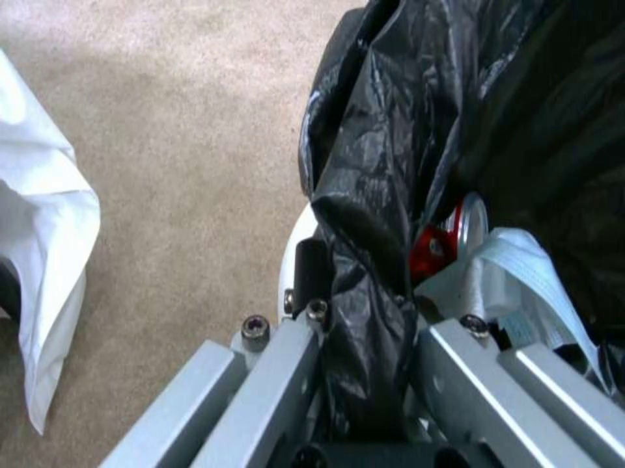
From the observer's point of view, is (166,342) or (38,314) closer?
(38,314)

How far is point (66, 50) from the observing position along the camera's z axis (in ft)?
2.593

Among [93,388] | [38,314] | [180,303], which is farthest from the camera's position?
[180,303]

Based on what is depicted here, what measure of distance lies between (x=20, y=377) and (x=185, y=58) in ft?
2.082

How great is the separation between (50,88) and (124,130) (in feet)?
0.696

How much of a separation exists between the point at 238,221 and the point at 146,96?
0.363m

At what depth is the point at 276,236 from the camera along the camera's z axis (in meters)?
0.572

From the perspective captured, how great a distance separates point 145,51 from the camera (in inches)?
32.41

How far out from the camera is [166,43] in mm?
855

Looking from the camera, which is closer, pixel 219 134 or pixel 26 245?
pixel 26 245

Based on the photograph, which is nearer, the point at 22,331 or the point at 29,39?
the point at 22,331

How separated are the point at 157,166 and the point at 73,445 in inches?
14.97

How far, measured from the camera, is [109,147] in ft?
2.098

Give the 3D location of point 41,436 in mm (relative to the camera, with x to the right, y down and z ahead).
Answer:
(-324, 186, 383)

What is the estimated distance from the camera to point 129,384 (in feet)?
1.390

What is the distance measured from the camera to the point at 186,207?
58.3cm

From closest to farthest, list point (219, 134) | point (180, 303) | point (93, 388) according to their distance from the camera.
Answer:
1. point (93, 388)
2. point (180, 303)
3. point (219, 134)

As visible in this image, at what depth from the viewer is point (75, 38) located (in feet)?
2.706

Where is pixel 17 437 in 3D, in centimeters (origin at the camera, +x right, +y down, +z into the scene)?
(-34.8, 18.5, 38.0)

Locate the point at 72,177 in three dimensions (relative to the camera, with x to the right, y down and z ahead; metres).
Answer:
(-0.255, -0.044, 0.342)

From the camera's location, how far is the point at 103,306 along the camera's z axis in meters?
0.472

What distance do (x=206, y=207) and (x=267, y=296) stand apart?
182 millimetres

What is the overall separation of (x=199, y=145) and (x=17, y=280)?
1.197 feet
